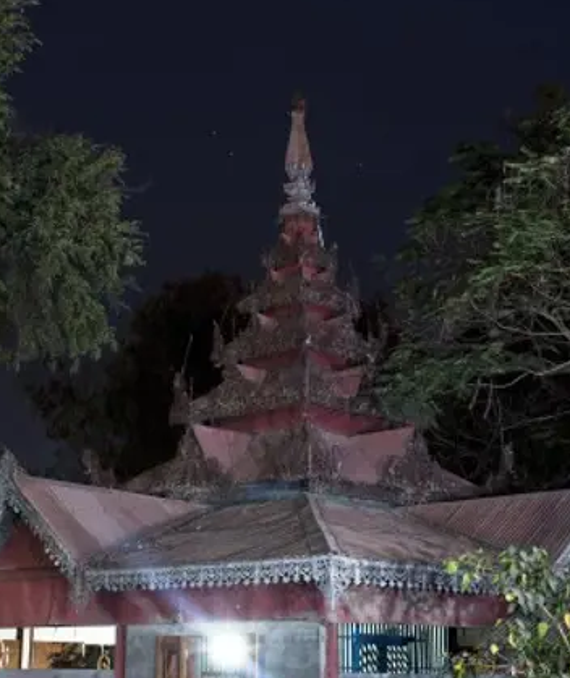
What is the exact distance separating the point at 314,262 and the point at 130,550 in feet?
27.8

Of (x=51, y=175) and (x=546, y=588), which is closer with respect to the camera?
(x=546, y=588)

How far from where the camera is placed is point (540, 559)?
11313 mm

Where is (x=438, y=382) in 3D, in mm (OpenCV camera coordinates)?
(2588, 743, 21132)

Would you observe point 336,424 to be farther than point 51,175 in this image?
Yes

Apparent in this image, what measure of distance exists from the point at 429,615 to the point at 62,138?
24.5 ft

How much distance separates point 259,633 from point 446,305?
17.1ft

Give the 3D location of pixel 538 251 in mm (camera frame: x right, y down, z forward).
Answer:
(3049, -1049, 15131)

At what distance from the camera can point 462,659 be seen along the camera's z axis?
478 inches

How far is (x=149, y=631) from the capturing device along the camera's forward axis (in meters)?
15.1

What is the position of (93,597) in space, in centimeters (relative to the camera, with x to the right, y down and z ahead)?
(-243, 328, 1562)

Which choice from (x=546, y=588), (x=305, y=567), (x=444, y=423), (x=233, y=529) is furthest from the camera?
(x=444, y=423)

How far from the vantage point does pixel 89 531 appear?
626 inches

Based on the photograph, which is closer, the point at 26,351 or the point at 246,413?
the point at 26,351

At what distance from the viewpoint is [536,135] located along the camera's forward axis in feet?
69.6

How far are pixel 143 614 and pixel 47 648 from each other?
10112 millimetres

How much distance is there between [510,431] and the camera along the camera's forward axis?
2800cm

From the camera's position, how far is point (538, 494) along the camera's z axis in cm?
1750

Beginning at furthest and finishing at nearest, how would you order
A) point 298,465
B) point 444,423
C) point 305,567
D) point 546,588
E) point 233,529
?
point 444,423, point 298,465, point 233,529, point 305,567, point 546,588

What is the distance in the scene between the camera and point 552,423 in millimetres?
26605

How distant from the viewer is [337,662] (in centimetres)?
1378

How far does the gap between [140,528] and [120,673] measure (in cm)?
216

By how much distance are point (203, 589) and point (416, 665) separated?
166 inches
